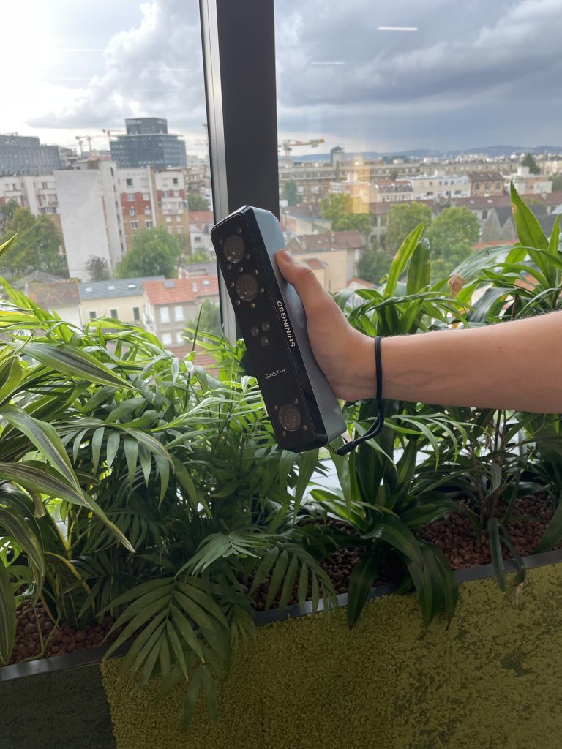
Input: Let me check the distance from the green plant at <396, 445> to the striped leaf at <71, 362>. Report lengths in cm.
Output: 51 cm or so.
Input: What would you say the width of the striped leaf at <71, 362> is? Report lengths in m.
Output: About 0.03 m across.
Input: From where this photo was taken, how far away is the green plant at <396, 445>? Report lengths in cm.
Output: The depth is 126 cm.
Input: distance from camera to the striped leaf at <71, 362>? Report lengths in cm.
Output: Somewhere near 97 cm.
